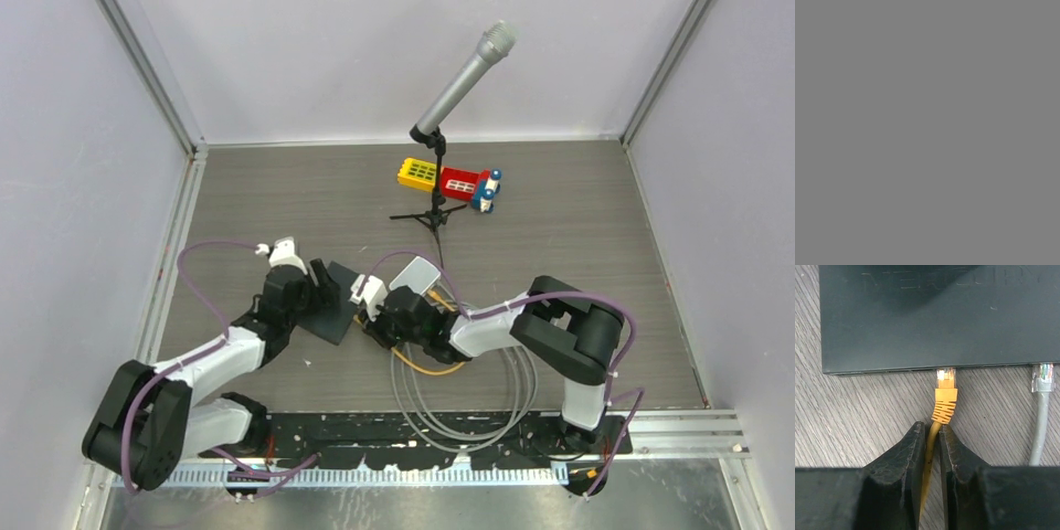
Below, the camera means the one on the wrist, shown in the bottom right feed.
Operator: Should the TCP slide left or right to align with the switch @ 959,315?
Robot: right
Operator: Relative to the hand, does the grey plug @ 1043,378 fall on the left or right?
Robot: right
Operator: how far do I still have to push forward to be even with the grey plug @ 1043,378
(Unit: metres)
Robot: 0.024
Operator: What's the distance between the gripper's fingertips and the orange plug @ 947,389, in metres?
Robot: 0.029
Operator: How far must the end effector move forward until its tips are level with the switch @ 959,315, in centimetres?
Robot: 4.1
